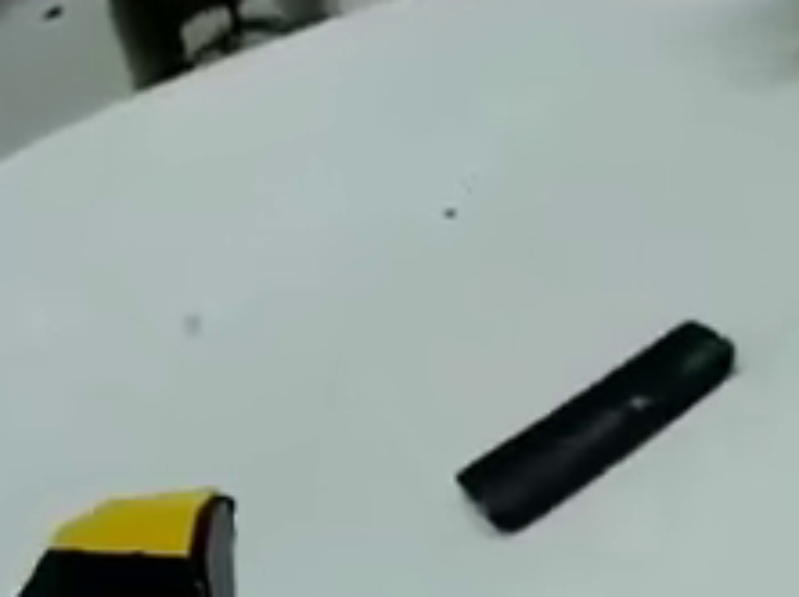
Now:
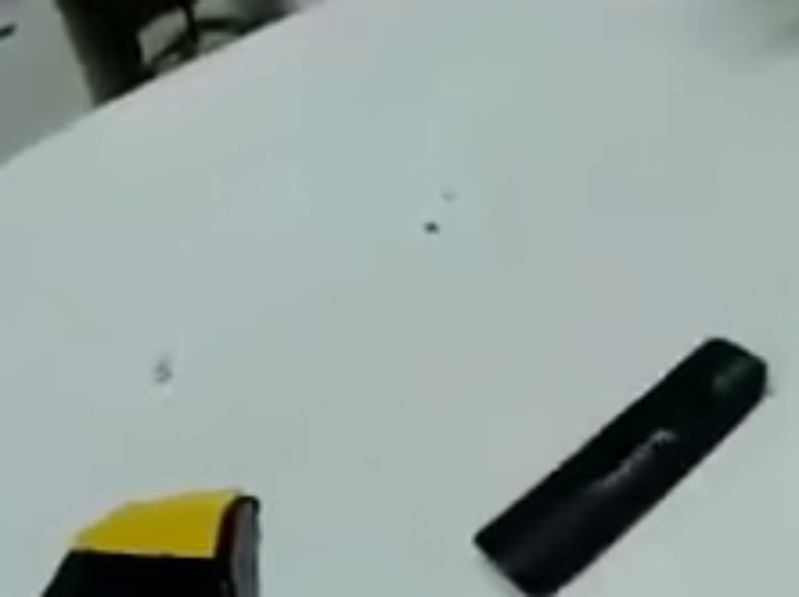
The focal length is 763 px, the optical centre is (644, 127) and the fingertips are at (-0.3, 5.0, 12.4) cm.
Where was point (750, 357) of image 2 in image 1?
[719, 339]
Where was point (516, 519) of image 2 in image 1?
[495, 463]
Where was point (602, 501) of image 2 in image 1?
[577, 455]
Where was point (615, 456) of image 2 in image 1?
[589, 417]
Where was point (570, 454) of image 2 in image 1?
[548, 414]
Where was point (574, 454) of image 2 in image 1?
[551, 414]
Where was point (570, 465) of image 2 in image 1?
[547, 422]
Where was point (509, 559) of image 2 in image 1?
[486, 499]
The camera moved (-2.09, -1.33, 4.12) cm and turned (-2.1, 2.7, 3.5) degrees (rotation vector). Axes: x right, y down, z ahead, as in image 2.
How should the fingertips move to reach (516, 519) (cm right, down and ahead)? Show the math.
Same point in image 1: (495, 463)
Lens distortion: too large to triangulate
Depth by eye ~ 27.8 cm
Right of the camera ~ -5.2 cm
Down from the camera ~ 16.0 cm
From the fingertips = (right, down, depth) - fingertips = (-5.2, 16.0, 27.8) - (-0.3, 5.0, 12.4) = (-4.9, 11.0, 15.4) cm
Between the fingers? no
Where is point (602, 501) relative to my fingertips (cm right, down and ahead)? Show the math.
Same point in image 1: (577, 455)
Lens distortion: too large to triangulate
Depth by eye ~ 28.4 cm
Right of the camera ~ -1.7 cm
Down from the camera ~ 15.3 cm
From the fingertips = (right, down, depth) - fingertips = (-1.7, 15.3, 28.4) - (-0.3, 5.0, 12.4) = (-1.4, 10.3, 16.0) cm
Between the fingers? no
